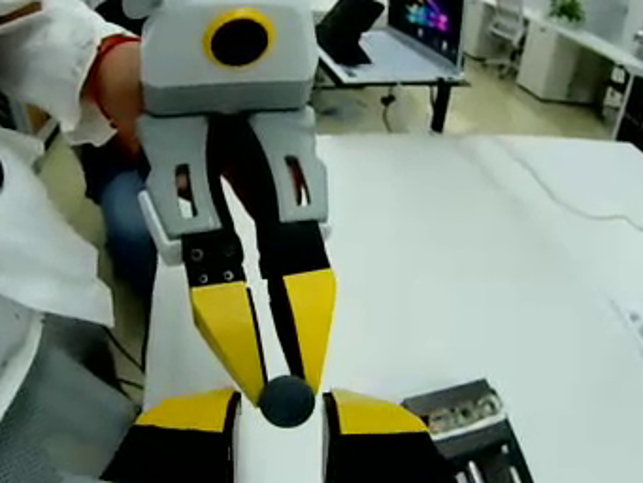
For point column 283, row 87 and point column 527, row 240, whose distance to the camera is larger?
[1] point column 283, row 87
[2] point column 527, row 240
Answer:
2
I'm trying to figure out how much farther back point column 381, row 348 is than point column 151, row 136. Any idea?
[1] 17.2 inches
[2] 8.8 inches
Answer:
2
Is the gap between the camera and point column 489, row 57 smaller than 310 inches?
[1] No
[2] Yes
Answer:
2
